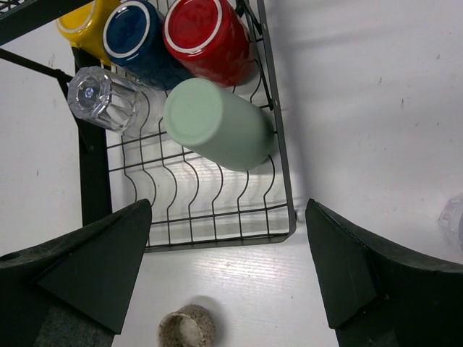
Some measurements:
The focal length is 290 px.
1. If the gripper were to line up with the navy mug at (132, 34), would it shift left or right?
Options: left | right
left
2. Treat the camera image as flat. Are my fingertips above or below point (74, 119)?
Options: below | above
below
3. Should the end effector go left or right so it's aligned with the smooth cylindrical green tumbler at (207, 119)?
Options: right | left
left
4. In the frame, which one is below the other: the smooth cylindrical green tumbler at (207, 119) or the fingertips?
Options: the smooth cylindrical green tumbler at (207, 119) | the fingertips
the fingertips
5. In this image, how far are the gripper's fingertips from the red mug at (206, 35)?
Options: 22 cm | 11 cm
22 cm
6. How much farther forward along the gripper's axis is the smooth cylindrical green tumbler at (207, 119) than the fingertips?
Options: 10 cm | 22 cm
10 cm
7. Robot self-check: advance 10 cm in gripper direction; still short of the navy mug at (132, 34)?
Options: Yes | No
Yes
